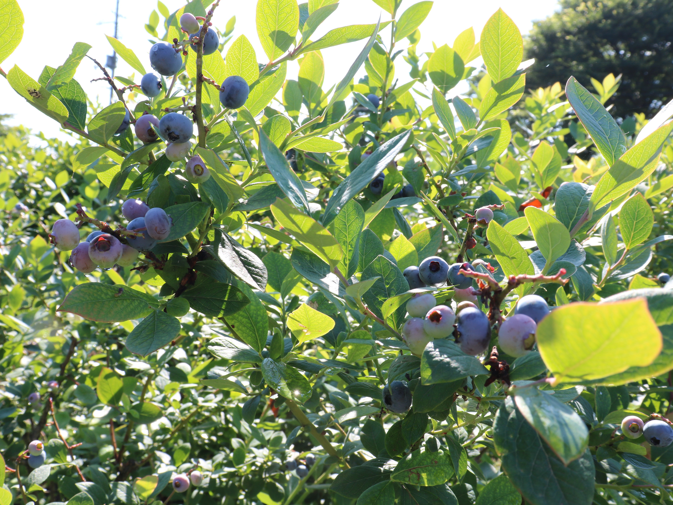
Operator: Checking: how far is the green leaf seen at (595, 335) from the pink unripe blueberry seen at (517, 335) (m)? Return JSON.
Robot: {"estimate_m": 0.040}
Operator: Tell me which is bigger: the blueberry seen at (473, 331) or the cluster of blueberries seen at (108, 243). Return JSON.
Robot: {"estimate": "cluster of blueberries"}
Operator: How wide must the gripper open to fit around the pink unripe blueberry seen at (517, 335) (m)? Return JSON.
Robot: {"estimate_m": 0.014}
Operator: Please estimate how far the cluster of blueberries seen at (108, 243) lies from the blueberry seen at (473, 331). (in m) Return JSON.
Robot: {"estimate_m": 0.149}
